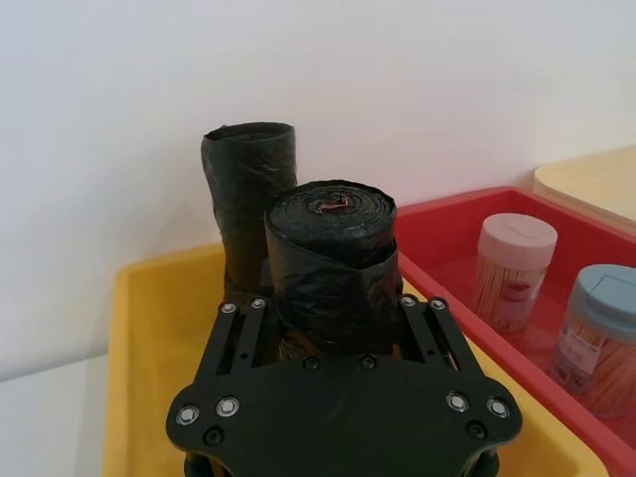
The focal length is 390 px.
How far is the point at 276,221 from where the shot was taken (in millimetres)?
139

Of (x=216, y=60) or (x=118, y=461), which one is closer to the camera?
(x=118, y=461)

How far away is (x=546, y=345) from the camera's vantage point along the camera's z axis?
307 mm

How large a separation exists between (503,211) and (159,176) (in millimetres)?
327

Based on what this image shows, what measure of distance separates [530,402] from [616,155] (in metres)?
0.440

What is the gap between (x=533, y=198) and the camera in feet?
1.236

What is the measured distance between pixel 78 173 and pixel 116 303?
88mm

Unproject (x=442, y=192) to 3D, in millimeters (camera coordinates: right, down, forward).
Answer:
(121, -46, 375)

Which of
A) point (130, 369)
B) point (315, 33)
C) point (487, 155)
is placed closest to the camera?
point (130, 369)

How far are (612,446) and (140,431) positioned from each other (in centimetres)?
21.5

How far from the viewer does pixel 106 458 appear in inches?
6.51

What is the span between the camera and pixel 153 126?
252 millimetres

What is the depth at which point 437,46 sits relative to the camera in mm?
301

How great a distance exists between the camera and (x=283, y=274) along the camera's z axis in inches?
5.49

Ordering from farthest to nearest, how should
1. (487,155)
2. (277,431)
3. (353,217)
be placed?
(487,155) → (353,217) → (277,431)

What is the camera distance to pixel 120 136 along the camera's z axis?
246 mm

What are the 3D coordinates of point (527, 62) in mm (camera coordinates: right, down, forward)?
(190, -161, 350)

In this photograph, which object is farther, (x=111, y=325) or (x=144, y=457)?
(x=111, y=325)

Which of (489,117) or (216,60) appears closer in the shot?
(216,60)

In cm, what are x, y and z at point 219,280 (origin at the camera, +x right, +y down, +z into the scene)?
(-7.8, 3.3, 31.2)

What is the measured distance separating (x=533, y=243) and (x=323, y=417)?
0.241 meters

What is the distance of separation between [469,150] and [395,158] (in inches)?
3.21

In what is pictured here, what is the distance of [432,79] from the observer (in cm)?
31.1
